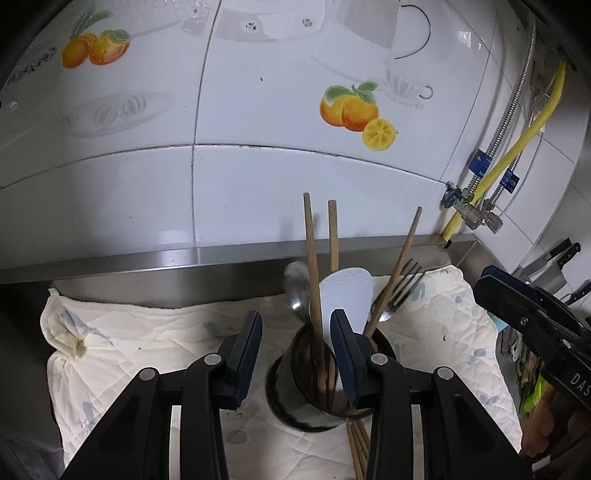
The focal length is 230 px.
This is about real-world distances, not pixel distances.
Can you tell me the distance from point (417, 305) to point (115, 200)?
482mm

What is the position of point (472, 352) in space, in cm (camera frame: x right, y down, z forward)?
(36.3, 19.7, 32.9)

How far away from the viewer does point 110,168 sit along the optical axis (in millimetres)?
130

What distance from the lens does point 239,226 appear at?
22.8cm

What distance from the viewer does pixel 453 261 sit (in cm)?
49.3

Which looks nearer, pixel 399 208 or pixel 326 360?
pixel 326 360

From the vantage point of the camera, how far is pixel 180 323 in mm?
240

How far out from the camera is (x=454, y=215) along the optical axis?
373 mm

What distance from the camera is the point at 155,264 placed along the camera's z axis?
192mm

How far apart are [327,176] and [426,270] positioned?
1.177 ft

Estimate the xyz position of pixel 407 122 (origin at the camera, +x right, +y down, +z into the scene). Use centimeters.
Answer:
(12.3, -14.7, 19.7)

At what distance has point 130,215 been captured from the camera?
0.551 feet

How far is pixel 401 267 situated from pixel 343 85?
0.171m

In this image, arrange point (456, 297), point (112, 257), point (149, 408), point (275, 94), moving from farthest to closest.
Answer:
point (456, 297) > point (112, 257) > point (275, 94) > point (149, 408)

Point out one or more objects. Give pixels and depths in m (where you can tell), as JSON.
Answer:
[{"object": "dark metal cup", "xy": [296, 406], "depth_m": 0.167}, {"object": "blurred metal spoon", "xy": [296, 284]}, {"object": "white quilted cloth", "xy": [148, 351], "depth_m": 0.223}, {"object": "fork", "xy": [399, 292]}, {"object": "white rice paddle", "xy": [347, 295], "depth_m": 0.192}]

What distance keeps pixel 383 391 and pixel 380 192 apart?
0.250 m

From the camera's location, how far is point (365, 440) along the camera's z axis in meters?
0.203

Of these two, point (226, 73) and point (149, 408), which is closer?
point (149, 408)
